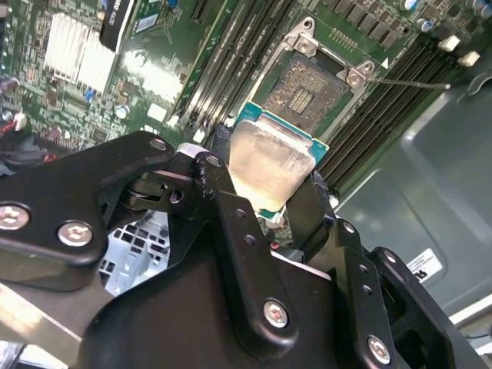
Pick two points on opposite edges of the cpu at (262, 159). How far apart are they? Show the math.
Physical size ≈ 4.1 cm
Edges: (230, 138), (300, 184)
Size in pixels = √((300 - 230)² + (184 - 138)²) = 84 px
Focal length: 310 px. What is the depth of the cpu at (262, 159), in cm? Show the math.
Distance = focal length × physical size / size in pixels = 310 × 4.1 / 84 = 15.1 cm
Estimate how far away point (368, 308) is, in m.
0.078
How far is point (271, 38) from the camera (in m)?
0.215
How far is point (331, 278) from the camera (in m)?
0.094
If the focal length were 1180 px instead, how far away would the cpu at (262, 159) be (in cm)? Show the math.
Distance = focal length × physical size / size in pixels = 1180 × 4.1 / 84 = 57.6 cm
